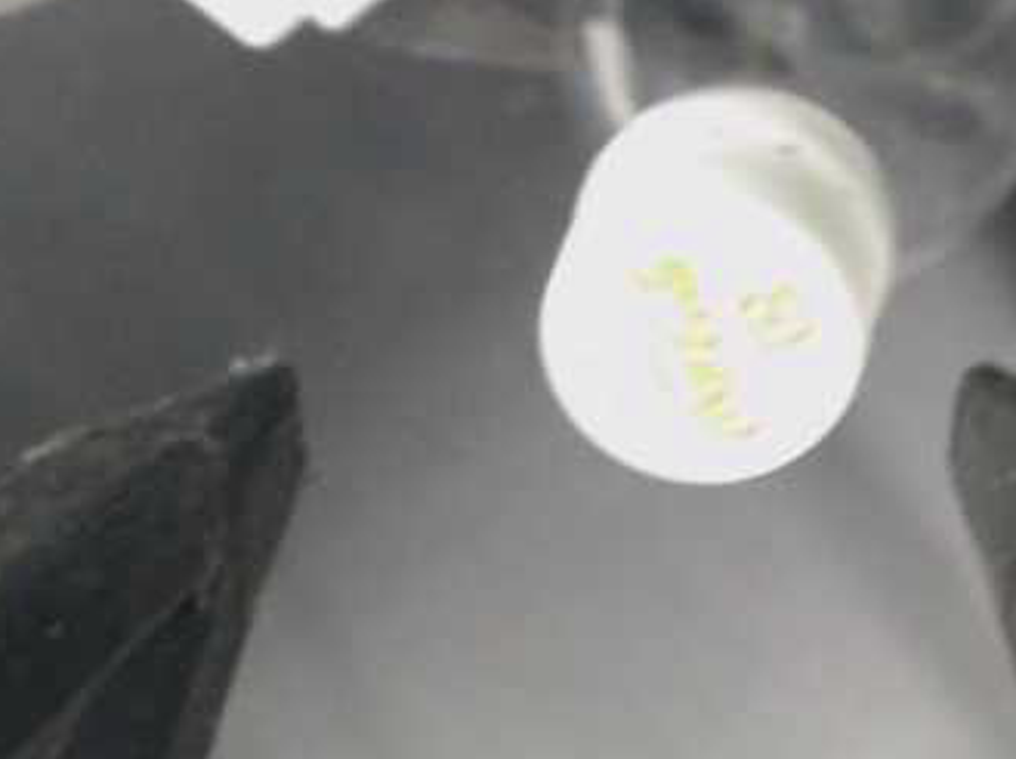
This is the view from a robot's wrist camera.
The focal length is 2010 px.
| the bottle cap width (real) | 3 cm. |
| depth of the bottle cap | 19 cm. |
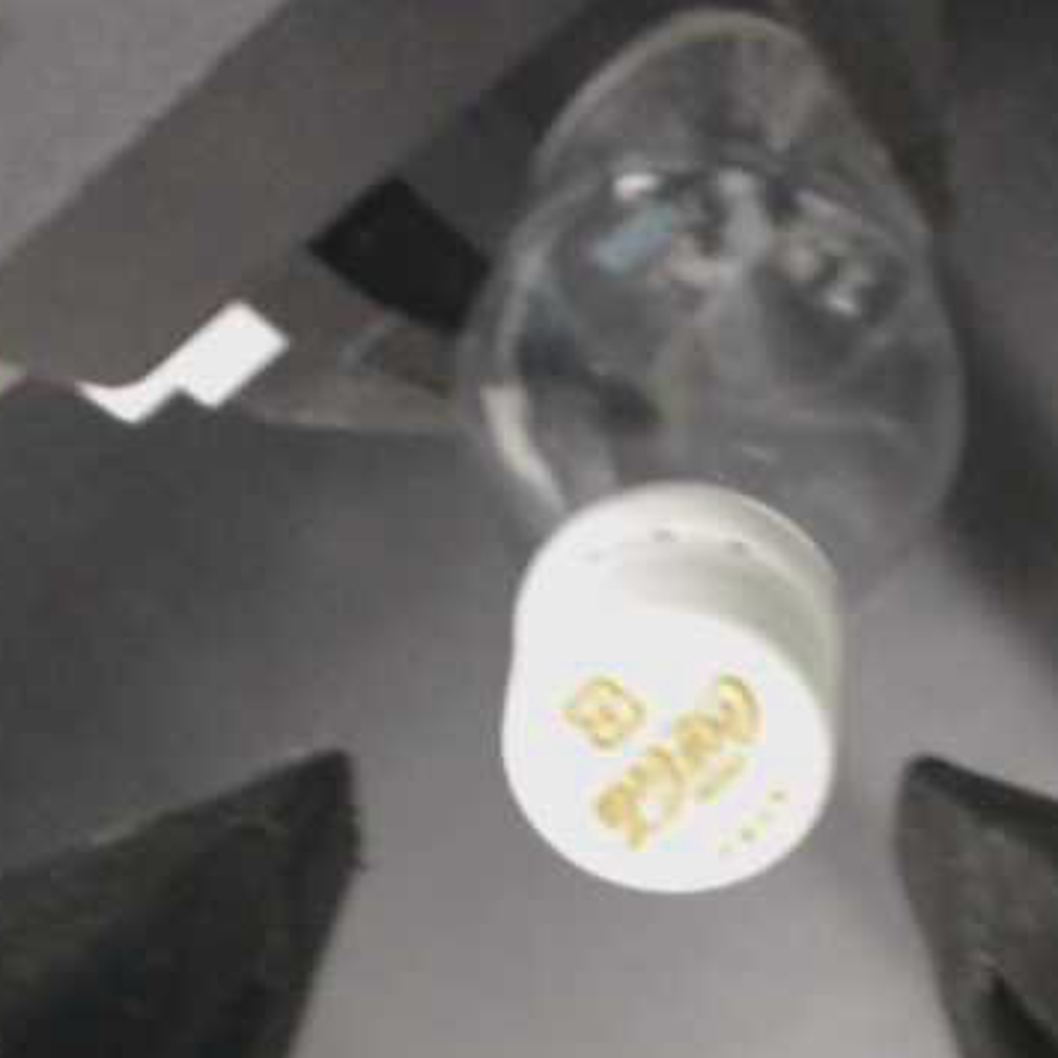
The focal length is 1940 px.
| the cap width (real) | 3 cm. |
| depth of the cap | 17 cm. |
